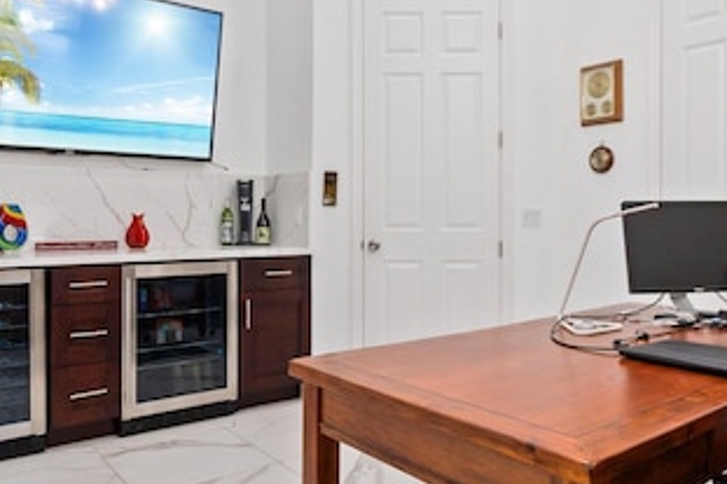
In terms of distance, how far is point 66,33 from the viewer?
3677mm

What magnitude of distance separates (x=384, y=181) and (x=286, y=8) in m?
1.34

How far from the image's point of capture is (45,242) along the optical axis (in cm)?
370

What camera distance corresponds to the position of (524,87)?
12.5 ft

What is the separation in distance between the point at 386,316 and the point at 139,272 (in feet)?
4.65

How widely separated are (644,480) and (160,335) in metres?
2.94

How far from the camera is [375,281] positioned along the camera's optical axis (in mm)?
3986

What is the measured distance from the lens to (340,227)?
399 cm

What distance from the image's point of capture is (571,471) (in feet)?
3.26

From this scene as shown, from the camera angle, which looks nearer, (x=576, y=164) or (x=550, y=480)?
(x=550, y=480)

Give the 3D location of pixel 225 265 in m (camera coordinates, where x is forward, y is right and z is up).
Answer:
(3.73, -0.75, -0.12)

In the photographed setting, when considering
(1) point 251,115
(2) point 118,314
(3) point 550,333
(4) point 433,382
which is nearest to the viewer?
(4) point 433,382

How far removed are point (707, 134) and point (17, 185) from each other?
3577 millimetres

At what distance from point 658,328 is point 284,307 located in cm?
239

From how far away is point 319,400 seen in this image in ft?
5.12

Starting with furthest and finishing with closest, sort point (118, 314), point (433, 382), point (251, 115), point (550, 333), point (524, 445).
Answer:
point (251, 115) → point (118, 314) → point (550, 333) → point (433, 382) → point (524, 445)

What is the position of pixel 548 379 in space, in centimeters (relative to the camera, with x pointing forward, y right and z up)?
(145, 41, -30)

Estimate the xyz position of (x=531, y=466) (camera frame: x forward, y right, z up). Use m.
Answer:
(1.11, 0.29, -0.37)

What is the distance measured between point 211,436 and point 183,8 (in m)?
2.50

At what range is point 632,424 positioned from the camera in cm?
113

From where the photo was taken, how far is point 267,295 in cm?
388

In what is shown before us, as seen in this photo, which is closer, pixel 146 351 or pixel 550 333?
pixel 550 333

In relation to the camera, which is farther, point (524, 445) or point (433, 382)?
point (433, 382)
